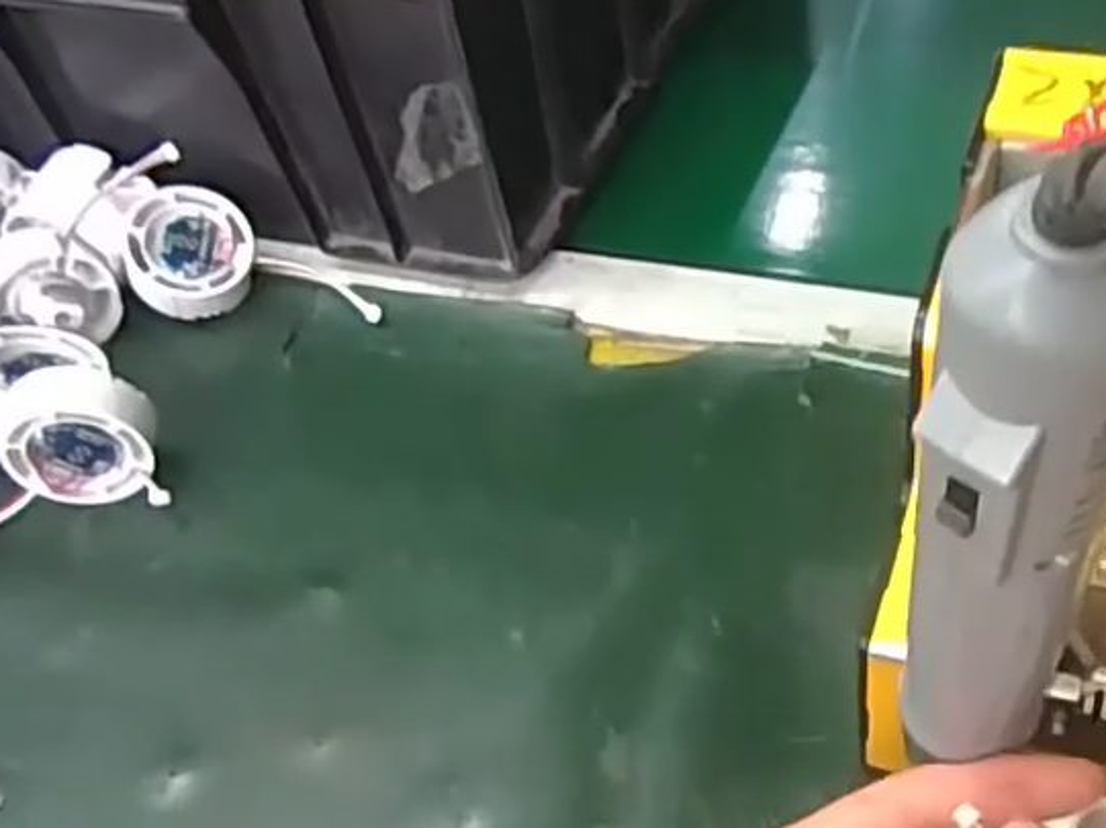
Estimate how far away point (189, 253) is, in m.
0.542
